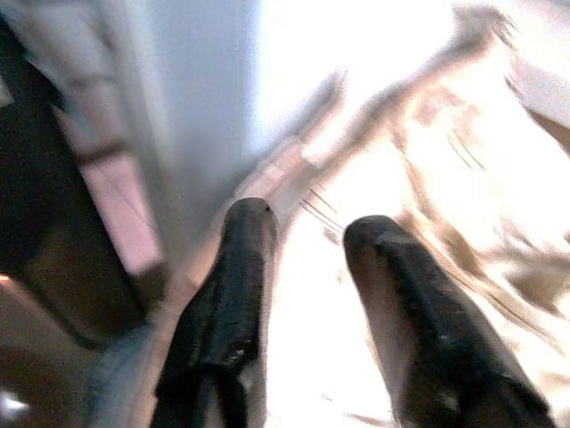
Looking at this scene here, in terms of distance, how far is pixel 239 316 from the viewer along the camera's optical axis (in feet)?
0.198

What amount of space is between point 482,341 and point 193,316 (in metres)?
0.048

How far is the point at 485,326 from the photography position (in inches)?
2.41

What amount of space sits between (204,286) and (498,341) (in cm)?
5.2

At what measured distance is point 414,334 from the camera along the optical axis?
6.3 cm

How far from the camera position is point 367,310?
89 mm

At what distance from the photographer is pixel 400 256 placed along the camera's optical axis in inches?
2.93

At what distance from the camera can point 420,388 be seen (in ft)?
0.204

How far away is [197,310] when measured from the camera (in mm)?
63

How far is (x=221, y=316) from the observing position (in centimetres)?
6.0

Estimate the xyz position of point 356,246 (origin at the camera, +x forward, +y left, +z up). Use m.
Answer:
(0.097, -0.019, -0.010)

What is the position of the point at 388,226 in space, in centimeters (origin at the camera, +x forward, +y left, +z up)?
(9.1, -2.6, -0.4)

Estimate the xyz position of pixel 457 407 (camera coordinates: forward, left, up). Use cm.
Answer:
(5.7, -2.7, -3.1)

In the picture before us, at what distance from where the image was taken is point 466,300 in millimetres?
65

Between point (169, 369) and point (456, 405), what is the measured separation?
4.6cm
